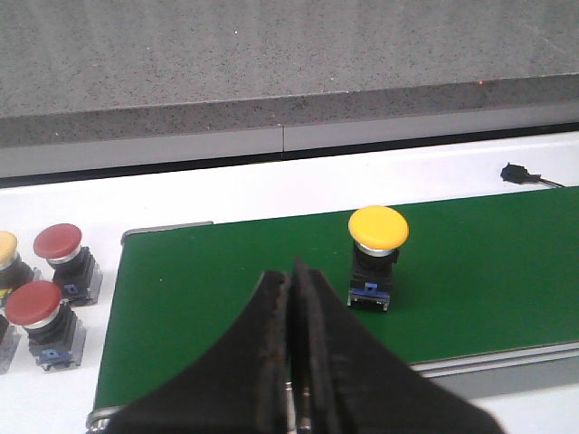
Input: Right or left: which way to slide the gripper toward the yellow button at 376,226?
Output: Right!
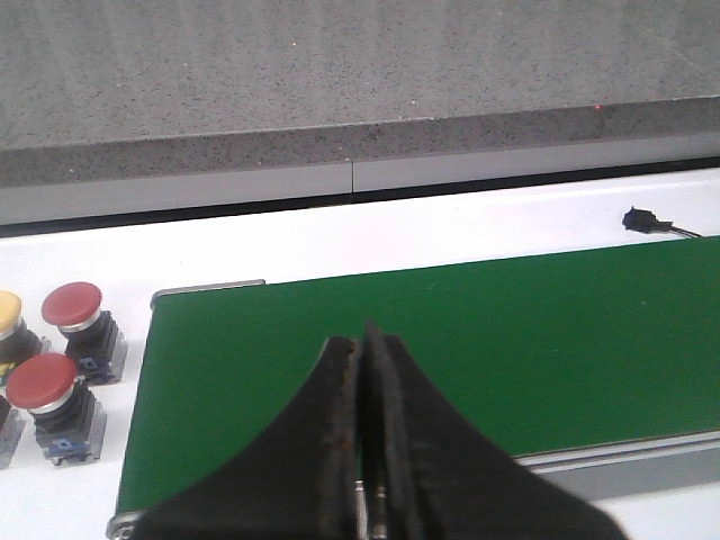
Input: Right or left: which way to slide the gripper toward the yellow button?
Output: Left!
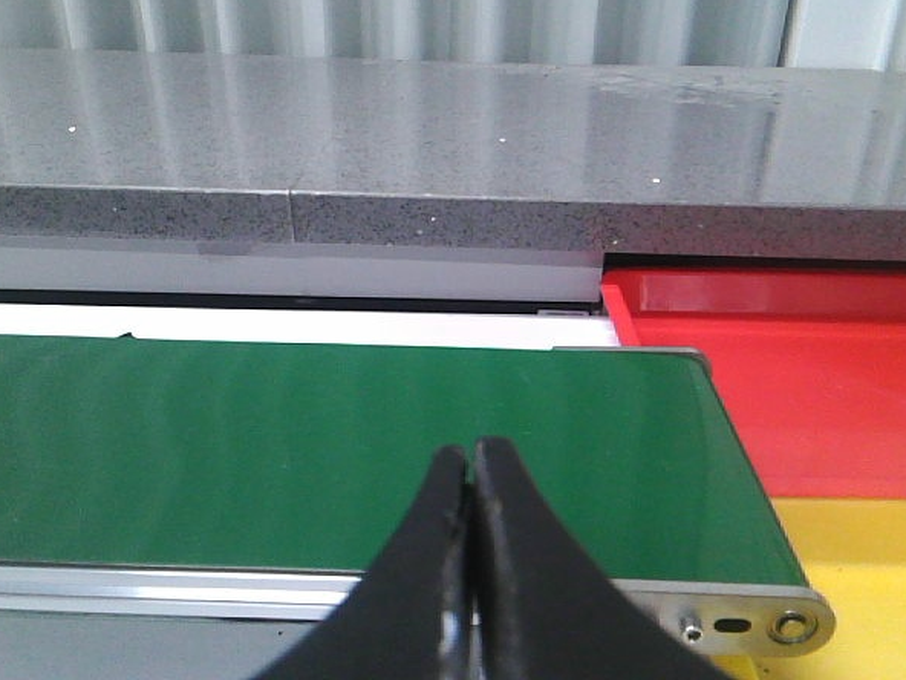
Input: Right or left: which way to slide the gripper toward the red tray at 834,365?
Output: Right!
